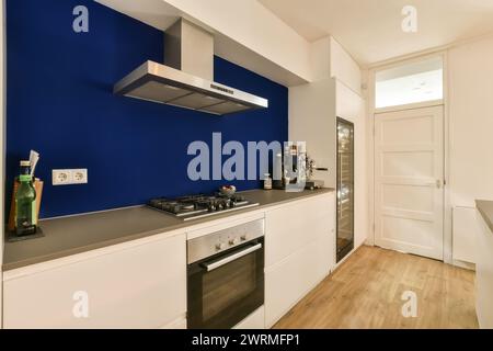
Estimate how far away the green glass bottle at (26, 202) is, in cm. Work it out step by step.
Endpoints: (26, 160), (25, 235)
Real span ≈ 31.1 cm
Span in the image = sqrt((26 - 25)^2 + (235 - 160)^2) = 75 px
Focal length ≈ 240 px
Depth = focal length * real span / span in the image = 240 * 31.1 / 75 = 99.5 cm
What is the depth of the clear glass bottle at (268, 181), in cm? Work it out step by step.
Endpoints: (267, 173), (267, 189)
Real span ≈ 18.0 cm
Span in the image = 189 - 173 = 16 px
Depth = focal length * real span / span in the image = 240 * 18.0 / 16 = 270.0 cm
